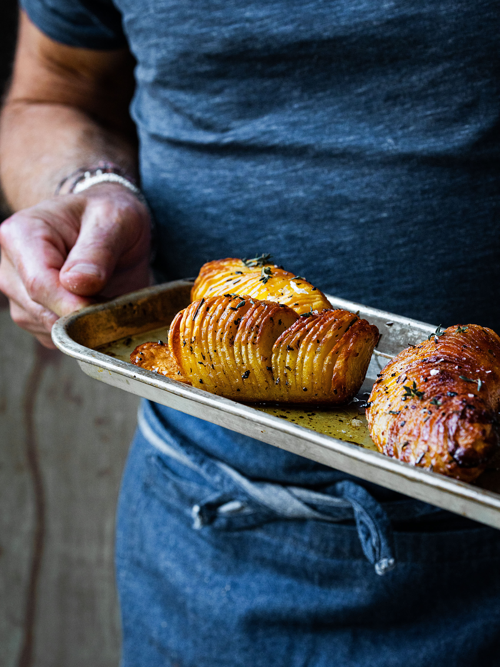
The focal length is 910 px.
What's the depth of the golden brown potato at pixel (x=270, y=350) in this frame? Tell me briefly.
Depth: 481 millimeters.

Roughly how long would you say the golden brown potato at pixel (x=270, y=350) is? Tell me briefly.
I'd put the golden brown potato at pixel (x=270, y=350) at 106 millimeters.

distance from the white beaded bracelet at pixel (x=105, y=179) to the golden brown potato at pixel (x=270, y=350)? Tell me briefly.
I get 251 millimeters.

